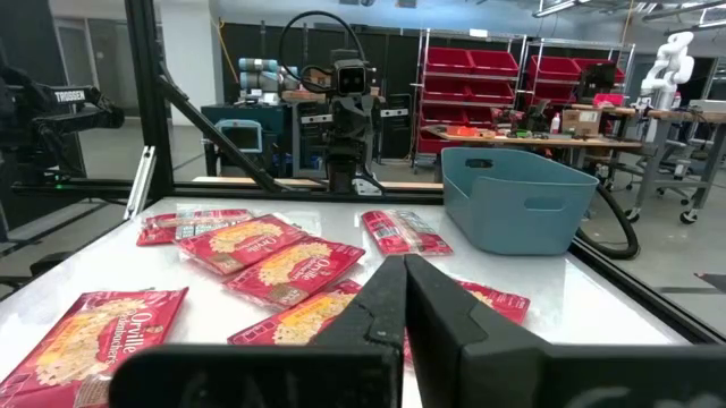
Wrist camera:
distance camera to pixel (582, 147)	319 centimetres
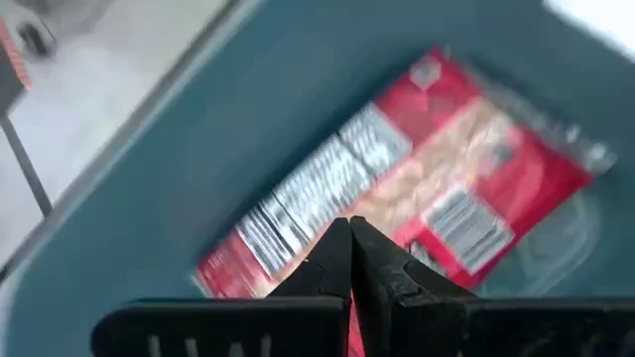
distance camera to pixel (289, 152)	20 centimetres
